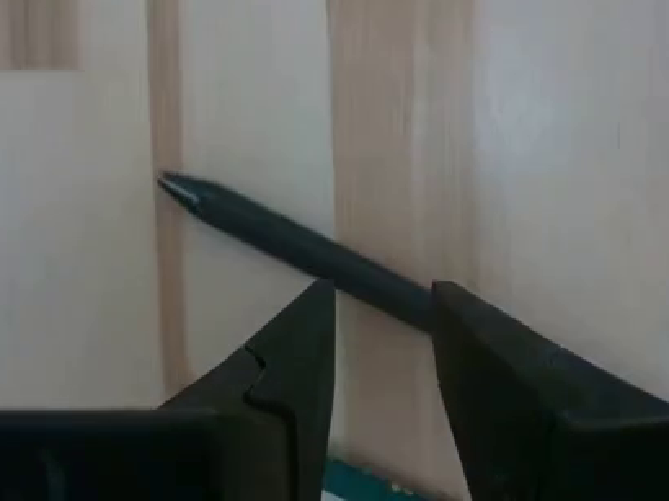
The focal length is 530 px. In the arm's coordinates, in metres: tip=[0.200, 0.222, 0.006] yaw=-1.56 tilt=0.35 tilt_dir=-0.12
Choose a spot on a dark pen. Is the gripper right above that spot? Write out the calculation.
Dark pen: at (299, 245)
Spot straight below the gripper: (373, 287)
Gap right in the image: about -0.018 m
Gap up in the image: about 0.010 m
Image right, in the arm's axes = (cos(yaw), sin(yaw)) = (cos(-1.56), sin(-1.56)) = (0.011, -1.000)
Image up, in the arm's axes = (-sin(yaw), cos(yaw)) = (1.000, 0.011)
Move = gap right * image right + gap up * image up = -0.018 * (0.011, -1.000) + 0.010 * (1.000, 0.011) = (0.010, 0.018) m
Goal = tip + move = (0.200, 0.222) + (0.010, 0.018) = (0.210, 0.240) m
Distance to move = sqrt(0.010^2 + 0.018^2) = 0.021 m
Lined up (within 0.02 m)? 0.021 >= 0.02, so no
